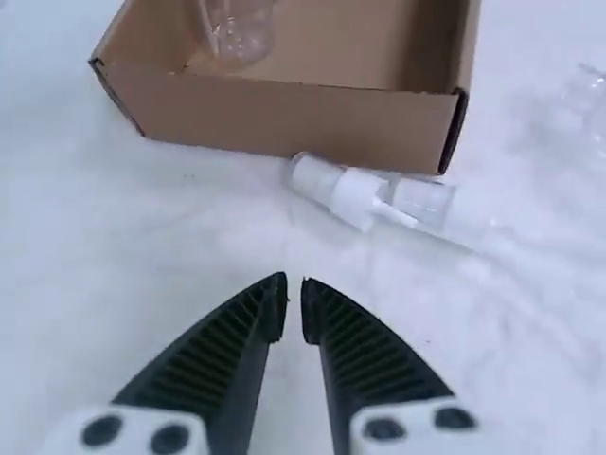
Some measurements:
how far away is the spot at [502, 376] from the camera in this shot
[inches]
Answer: ~6.4 in.
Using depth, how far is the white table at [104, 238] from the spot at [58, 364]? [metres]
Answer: ~0.058 m.
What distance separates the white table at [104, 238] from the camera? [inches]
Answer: ~8.0 in.
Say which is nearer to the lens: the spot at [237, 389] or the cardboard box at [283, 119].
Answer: The spot at [237, 389].
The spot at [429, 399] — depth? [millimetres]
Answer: ~81 mm.
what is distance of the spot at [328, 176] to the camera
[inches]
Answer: ~7.6 in.
